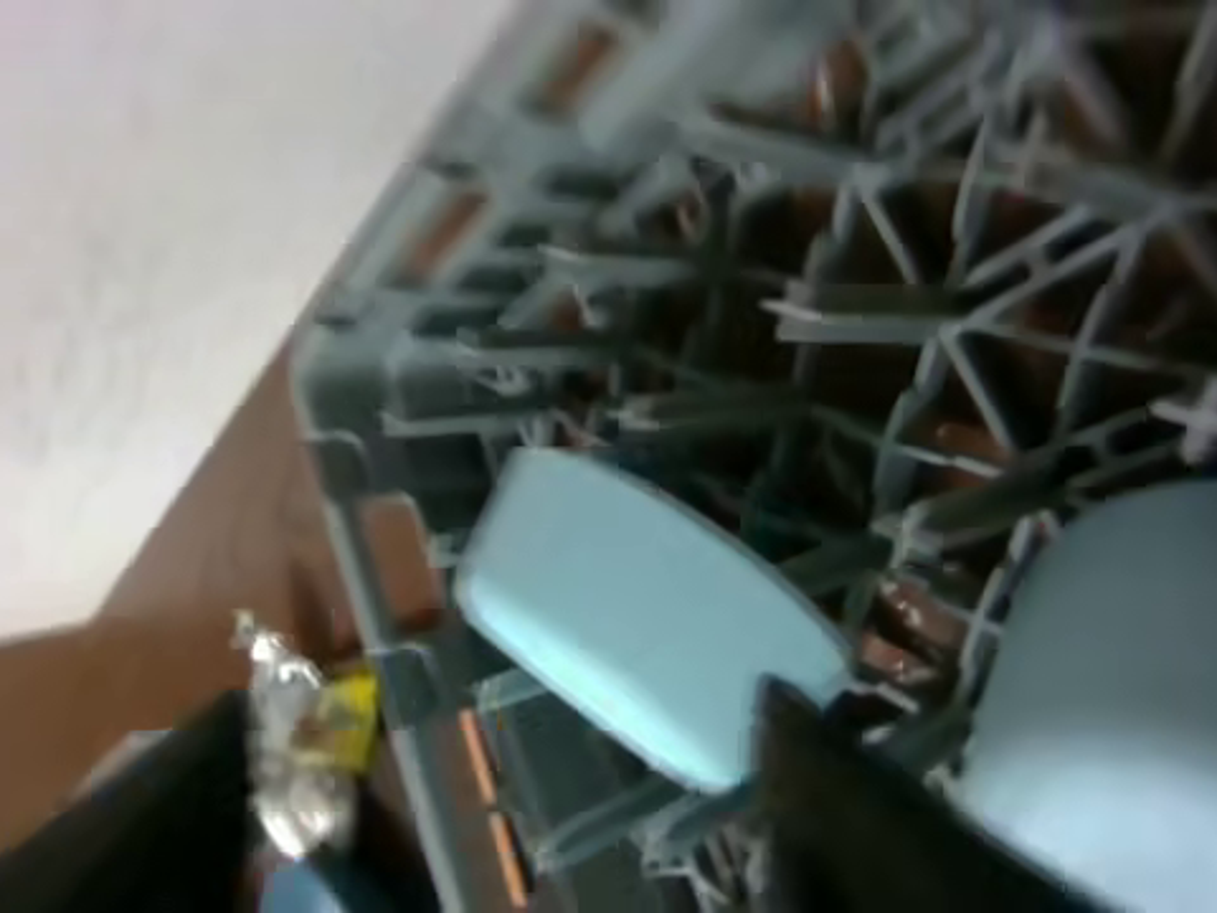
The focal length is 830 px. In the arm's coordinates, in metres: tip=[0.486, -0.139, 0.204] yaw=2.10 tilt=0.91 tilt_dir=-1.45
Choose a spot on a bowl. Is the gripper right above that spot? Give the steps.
Bowl: at (637, 645)
Going straight down, the gripper lands at: (1046, 535)
Error right in the image ≈ -0.060 m
Error up in the image ≈ -0.025 m
Image right, in the arm's axes = (cos(yaw), sin(yaw)) = (cos(2.10), sin(2.10)) = (-0.505, 0.863)
Image up, in the arm's axes = (-sin(yaw), cos(yaw)) = (-0.863, -0.505)
Move = error right × image right + error up × image up = -0.060 × (-0.505, 0.863) + (-0.025) × (-0.863, -0.505) = (0.052, -0.039) m
Goal = tip + move = (0.486, -0.139) + (0.052, -0.039) = (0.538, -0.178) m
Length of the move = √(0.052² + (-0.039)²) = 0.065 m
Lined up (within 0.02 m)? 0.065 ≥ 0.02, so no
